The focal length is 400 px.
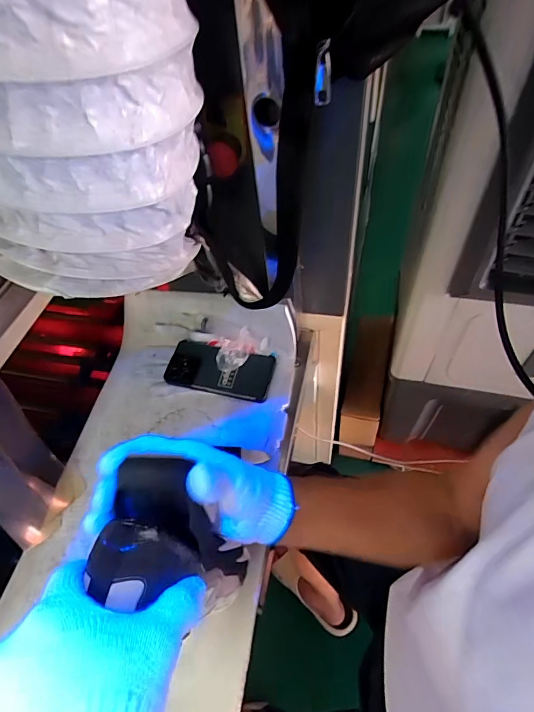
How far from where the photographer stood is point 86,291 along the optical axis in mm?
380

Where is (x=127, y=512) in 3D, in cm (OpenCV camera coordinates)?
(-11.5, 12.9, 33.0)

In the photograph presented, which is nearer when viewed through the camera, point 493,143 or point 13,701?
point 13,701

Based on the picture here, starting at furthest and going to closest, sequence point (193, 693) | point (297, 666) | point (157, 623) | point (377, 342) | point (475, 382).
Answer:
point (377, 342), point (297, 666), point (475, 382), point (193, 693), point (157, 623)

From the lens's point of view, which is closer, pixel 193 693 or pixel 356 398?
pixel 193 693

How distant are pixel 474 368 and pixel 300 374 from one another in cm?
38.5

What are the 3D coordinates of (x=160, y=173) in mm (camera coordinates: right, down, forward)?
(-83, -142, 314)

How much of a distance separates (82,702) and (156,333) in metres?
0.524

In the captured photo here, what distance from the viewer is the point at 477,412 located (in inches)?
37.53

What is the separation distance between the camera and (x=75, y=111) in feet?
0.835

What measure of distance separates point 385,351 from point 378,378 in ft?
0.287

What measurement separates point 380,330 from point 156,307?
785 mm

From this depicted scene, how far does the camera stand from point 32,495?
1.646 ft

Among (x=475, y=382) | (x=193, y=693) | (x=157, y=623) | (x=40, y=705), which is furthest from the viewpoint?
(x=475, y=382)

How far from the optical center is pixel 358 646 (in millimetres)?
963

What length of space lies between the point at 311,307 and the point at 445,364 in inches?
11.63

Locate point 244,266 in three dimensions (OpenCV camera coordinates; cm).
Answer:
(-3.3, -12.9, 57.8)

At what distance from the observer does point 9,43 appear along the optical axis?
214 mm

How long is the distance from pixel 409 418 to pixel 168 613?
881mm

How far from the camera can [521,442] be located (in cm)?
29.7

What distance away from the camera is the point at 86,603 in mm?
249

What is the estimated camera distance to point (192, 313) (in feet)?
2.209

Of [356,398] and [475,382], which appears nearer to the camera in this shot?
[475,382]
